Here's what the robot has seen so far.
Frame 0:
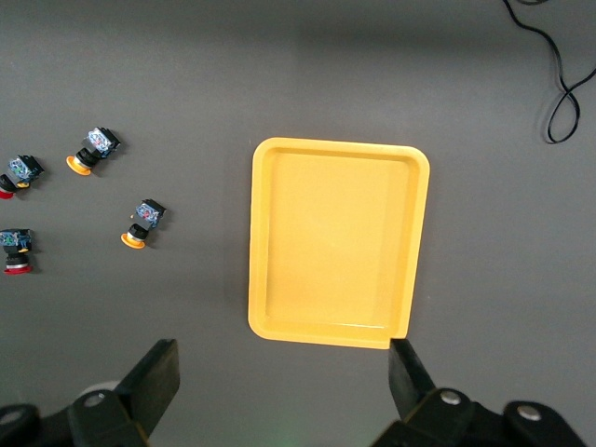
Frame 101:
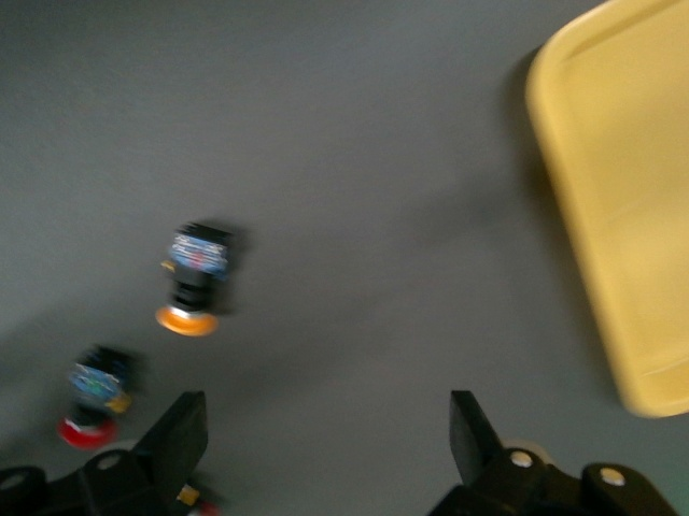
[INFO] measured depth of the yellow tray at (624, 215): 31.9 centimetres.
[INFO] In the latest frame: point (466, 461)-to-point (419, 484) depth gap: 29.4 centimetres.
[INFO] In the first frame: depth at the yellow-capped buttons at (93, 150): 57.7 centimetres.
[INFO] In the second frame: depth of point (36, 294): 33.1 centimetres.
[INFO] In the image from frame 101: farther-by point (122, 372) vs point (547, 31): 6.7 centimetres.
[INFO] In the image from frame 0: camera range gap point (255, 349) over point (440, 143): 9.9 centimetres.
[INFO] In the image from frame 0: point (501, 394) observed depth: 64.3 centimetres.
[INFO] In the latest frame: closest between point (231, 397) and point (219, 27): Point (219, 27).
